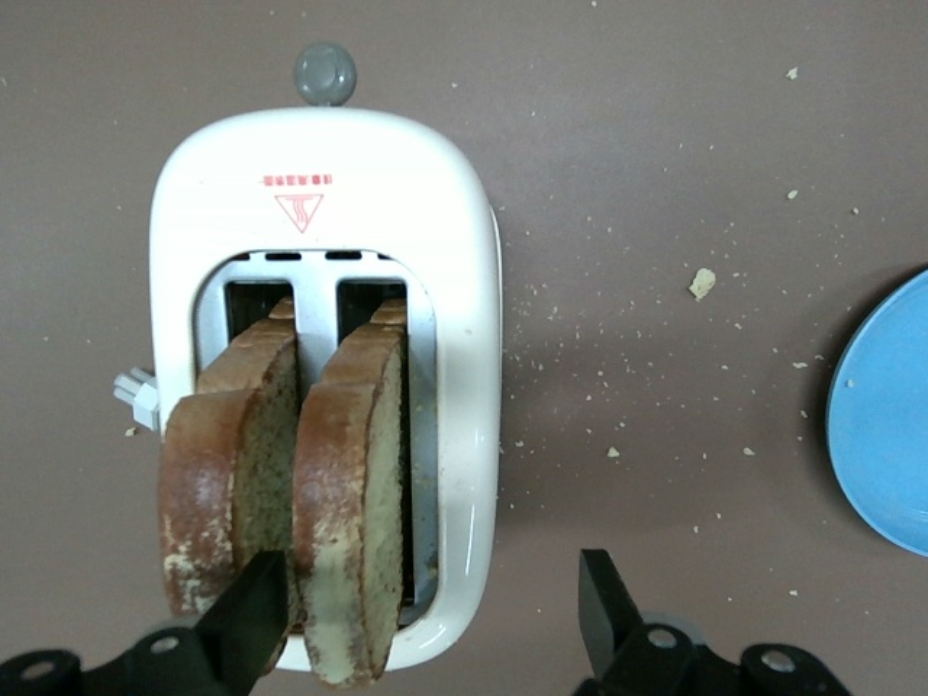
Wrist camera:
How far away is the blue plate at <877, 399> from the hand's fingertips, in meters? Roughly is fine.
0.33 meters
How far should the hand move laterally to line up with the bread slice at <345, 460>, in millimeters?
left by 22 millimeters
